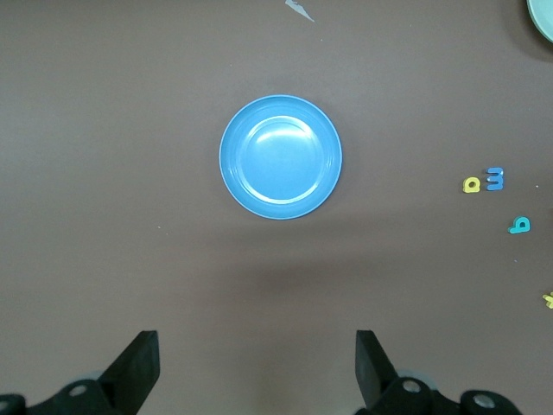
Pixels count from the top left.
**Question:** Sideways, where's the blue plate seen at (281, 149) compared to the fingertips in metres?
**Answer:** right: 0.013

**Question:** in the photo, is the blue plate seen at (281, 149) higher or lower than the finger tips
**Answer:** higher

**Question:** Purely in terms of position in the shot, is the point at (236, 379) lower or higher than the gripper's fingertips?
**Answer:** lower

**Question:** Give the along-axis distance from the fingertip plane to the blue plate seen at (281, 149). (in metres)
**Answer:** 0.398

